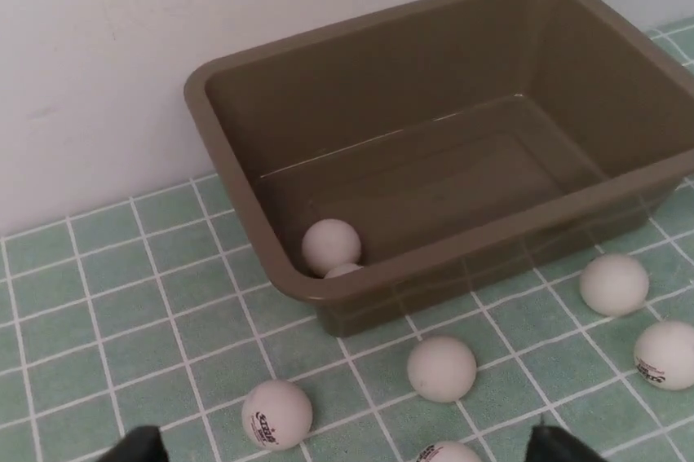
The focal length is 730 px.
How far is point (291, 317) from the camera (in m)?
0.485
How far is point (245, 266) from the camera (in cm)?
51.5
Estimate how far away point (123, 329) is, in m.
0.486
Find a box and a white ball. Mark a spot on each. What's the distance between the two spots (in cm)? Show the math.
Box: at (473, 121), depth ≈ 59.6 cm
White ball: at (672, 351), depth ≈ 41.2 cm
Difference across the image ≈ 18.8 cm
Depth difference = 59.6 − 41.2 = 18.4 cm
Distance = √(difference across the image² + depth difference²) = √(18.8² + 18.4²) = 26.3 cm
